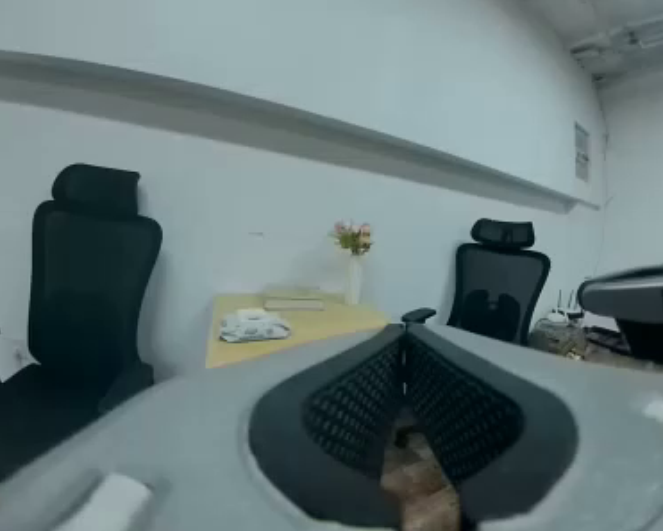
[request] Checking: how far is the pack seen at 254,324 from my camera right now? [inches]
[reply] 32.9 in.
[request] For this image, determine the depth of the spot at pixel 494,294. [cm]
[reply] 132.7 cm.
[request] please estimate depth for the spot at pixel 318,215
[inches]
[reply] 48.1 in.
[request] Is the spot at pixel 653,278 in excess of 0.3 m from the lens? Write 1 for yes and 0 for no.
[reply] 0
